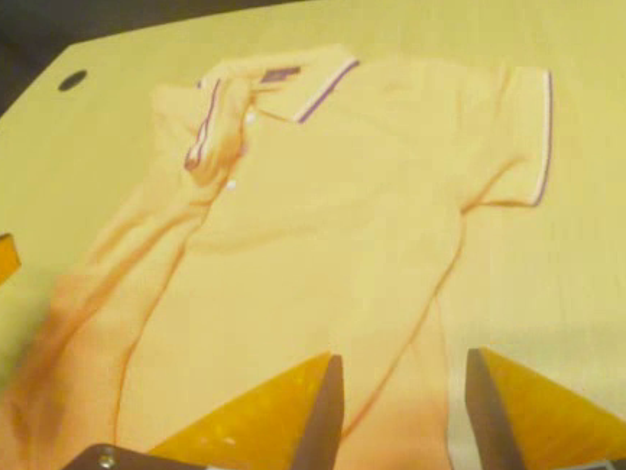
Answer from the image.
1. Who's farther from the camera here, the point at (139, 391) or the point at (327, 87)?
The point at (327, 87) is more distant.
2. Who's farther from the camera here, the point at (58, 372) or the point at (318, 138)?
The point at (318, 138) is more distant.
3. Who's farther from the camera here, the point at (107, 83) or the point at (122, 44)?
The point at (122, 44) is more distant.
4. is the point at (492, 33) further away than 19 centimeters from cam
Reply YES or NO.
YES.
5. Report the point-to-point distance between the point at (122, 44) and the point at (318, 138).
49.7 centimeters or so.
